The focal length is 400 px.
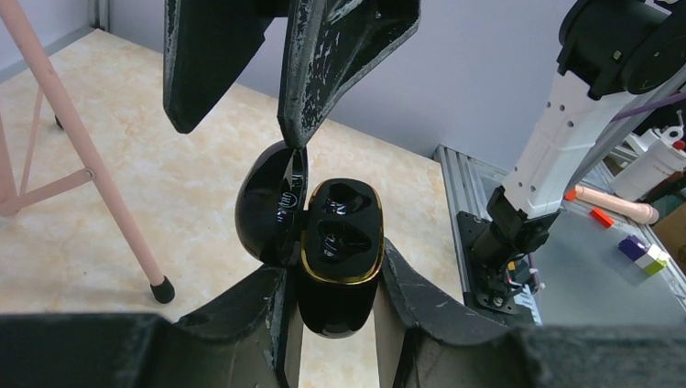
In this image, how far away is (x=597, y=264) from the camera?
2.529 feet

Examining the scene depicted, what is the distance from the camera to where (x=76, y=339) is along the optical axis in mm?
33

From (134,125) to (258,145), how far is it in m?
0.185

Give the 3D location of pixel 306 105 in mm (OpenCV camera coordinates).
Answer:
(-11, -25, 113)

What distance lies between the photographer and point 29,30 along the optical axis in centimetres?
25.9

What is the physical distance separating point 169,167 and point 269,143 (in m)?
0.174

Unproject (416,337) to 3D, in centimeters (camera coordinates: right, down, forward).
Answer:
(1.1, 2.2, 6.2)

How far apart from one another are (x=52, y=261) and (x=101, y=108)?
270 mm

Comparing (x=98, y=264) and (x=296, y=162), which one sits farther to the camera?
(x=98, y=264)

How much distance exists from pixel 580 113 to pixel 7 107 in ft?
2.271

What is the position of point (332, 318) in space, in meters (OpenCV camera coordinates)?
(-0.003, 0.033, 0.104)

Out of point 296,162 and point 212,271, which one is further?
point 212,271

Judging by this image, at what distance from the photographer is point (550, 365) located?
0.105ft

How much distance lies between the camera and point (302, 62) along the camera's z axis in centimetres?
10.8

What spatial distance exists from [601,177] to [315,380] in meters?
1.055

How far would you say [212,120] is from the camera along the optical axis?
25.58 inches

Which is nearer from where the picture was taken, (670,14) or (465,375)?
(465,375)

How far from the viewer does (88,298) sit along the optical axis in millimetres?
377

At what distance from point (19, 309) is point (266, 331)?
1.325 feet

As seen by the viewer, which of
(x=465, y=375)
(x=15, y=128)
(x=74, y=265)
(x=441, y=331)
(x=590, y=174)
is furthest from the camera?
(x=590, y=174)

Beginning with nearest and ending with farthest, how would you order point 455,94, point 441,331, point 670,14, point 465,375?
point 465,375 < point 441,331 < point 670,14 < point 455,94

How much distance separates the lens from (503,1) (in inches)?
27.14

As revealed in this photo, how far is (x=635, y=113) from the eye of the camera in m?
0.679
